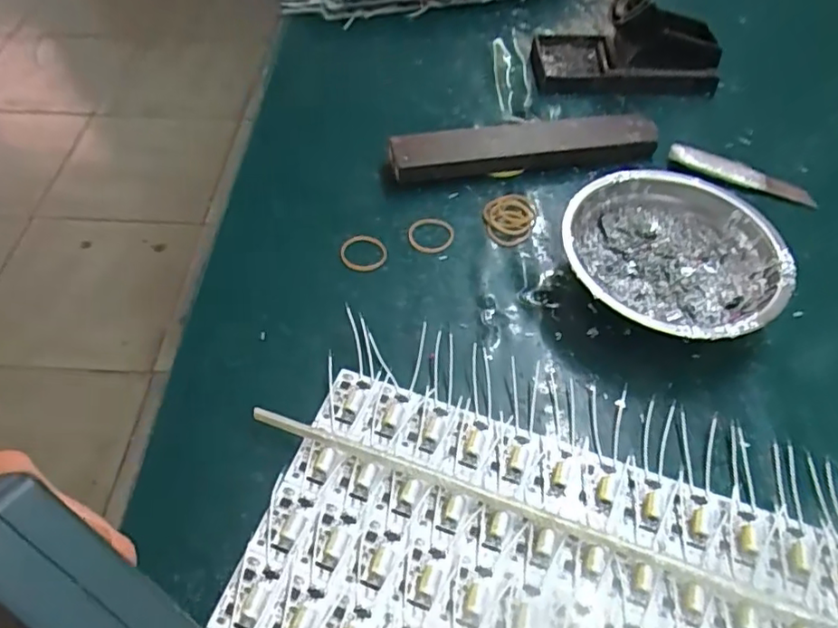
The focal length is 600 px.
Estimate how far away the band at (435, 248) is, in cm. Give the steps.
Opposite edges: (407, 236), (454, 236)
True size ≈ 3.1 cm
Size in pixels = 454 - 407 = 47 px
Distance from the camera = focal length · true size / size in pixels = 600 · 3.1 / 47 = 39.6 cm
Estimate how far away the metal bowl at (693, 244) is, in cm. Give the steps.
Opposite edges: (569, 201), (783, 309)
True size ≈ 14.5 cm
Size in pixels = √((783 - 569)² + (309 - 201)²) = 240 px
Distance from the camera = focal length · true size / size in pixels = 600 · 14.5 / 240 = 36.2 cm
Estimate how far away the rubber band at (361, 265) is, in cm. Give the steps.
Opposite edges: (339, 253), (387, 253)
True size ≈ 3.2 cm
Size in pixels = 387 - 339 = 48 px
Distance from the camera = focal length · true size / size in pixels = 600 · 3.2 / 48 = 40.0 cm
